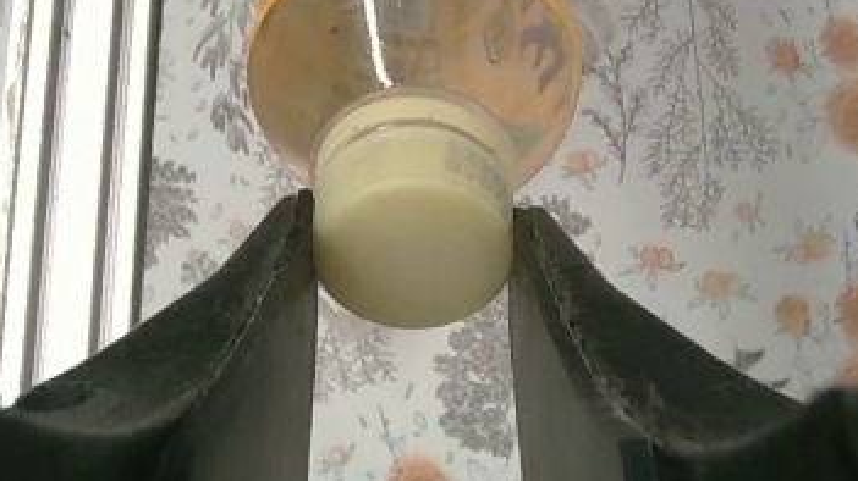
(1) Considering the gripper fingers open to 1.2 cm, is the pale yellow cap at (411, 177) too wide to fit between them?
Solution: yep
(2) To get the bottle at (416, 42) onto the pale yellow cap at (411, 177), is the required image direction down or up?
Solution: down
